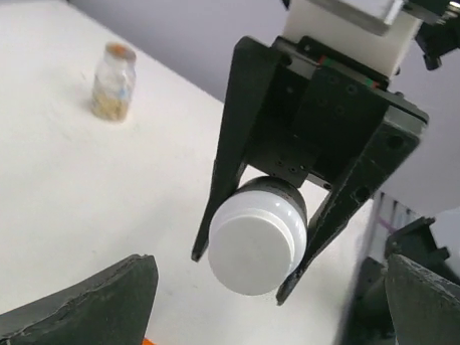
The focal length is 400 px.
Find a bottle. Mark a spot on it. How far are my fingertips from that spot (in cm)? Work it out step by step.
Where the fingertips would meet: at (268, 264), depth ≈ 14.9 cm
Bottle: at (115, 78), depth ≈ 51.5 cm
Forward = object depth - fingertip depth = 51.5 - 14.9 = 36.6 cm
Right of the fingertips ≈ -20.2 cm
Down from the fingertips ≈ -19.8 cm
Straight-line distance = √(forward² + right² + down²) = √(36.6² + (-20.2)² + (-19.8)²) = 46.3 cm
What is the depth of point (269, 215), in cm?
18.0
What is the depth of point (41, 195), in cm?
42.1
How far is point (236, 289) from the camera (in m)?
0.184
